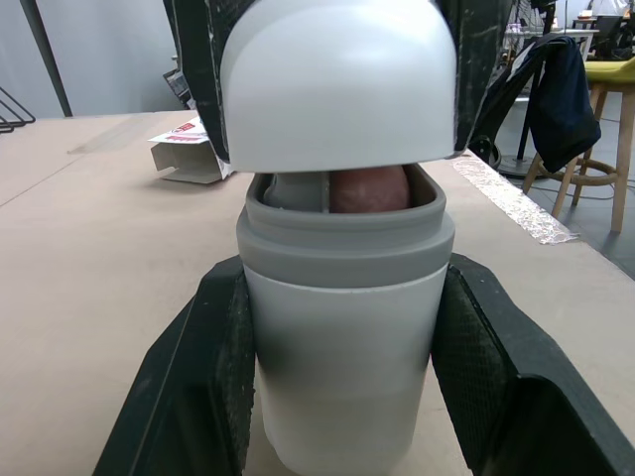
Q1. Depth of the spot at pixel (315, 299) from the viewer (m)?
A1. About 0.065 m

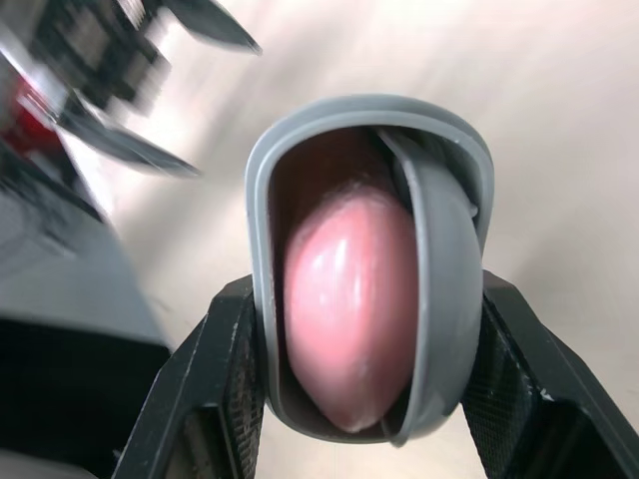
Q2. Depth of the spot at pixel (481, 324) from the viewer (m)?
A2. About 0.070 m

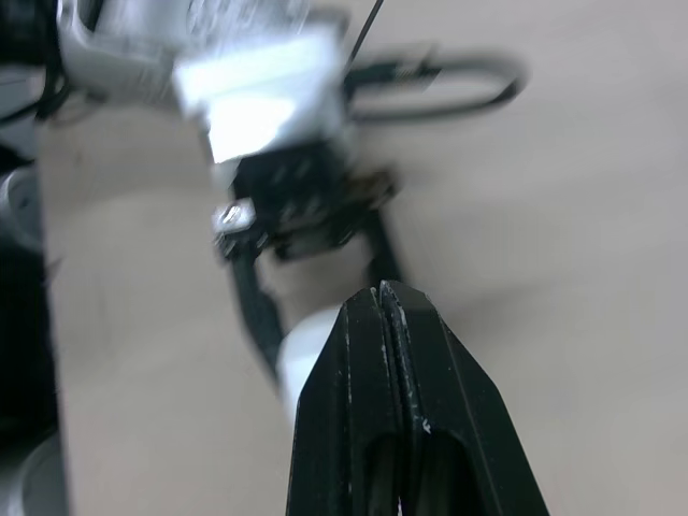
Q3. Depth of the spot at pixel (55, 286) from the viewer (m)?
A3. About 0.239 m

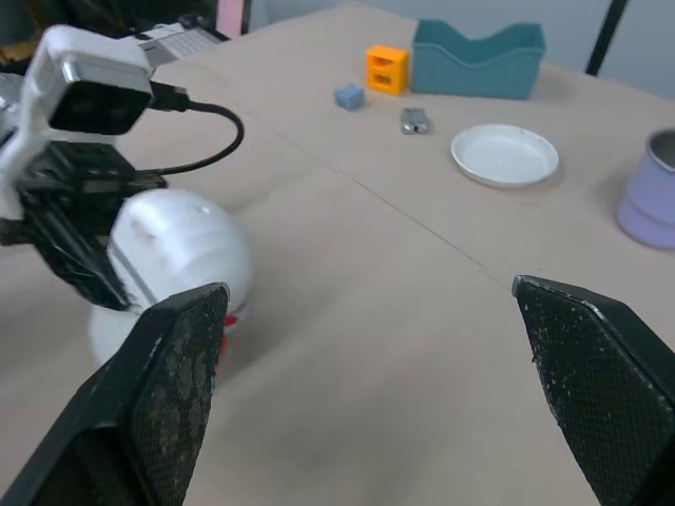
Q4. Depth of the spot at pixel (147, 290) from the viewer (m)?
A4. About 0.162 m

